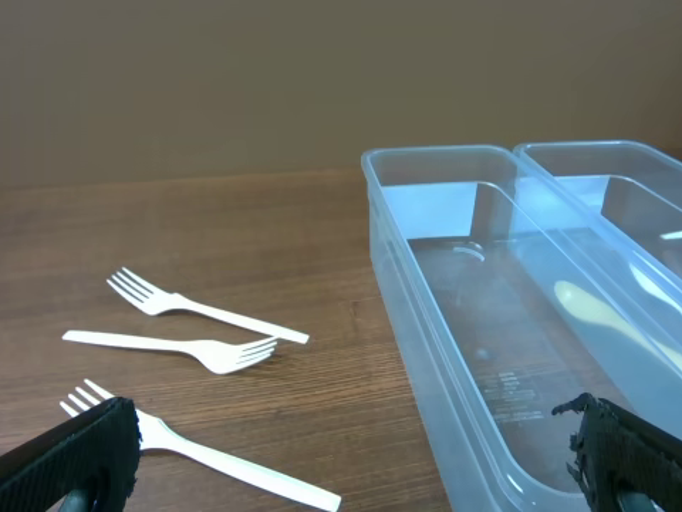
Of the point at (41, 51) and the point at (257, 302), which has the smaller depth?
The point at (257, 302).
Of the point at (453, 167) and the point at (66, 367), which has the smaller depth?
The point at (66, 367).
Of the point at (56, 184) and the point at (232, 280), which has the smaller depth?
The point at (232, 280).
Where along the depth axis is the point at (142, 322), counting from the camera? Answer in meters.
About 0.363 m.
